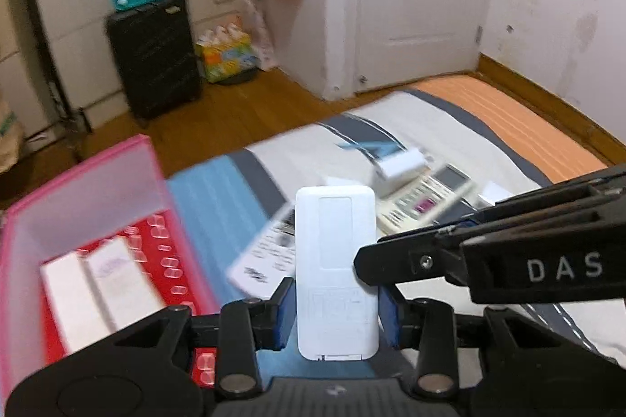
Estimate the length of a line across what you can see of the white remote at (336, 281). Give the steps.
True size ≈ 8.6 cm
Endpoints: (334, 186), (338, 360)
Size in the image = √((338 − 334)² + (360 − 186)²) = 174 px
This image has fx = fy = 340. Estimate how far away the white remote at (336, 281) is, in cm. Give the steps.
Distance = focal length × true size ÷ size in the image = 340 × 8.6 ÷ 174 = 16.8 cm
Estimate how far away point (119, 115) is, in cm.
137.4
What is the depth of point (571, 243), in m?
0.069
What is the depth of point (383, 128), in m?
0.503
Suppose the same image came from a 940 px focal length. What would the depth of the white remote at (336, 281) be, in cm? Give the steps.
Distance = focal length × true size ÷ size in the image = 940 × 8.6 ÷ 174 = 46.5 cm
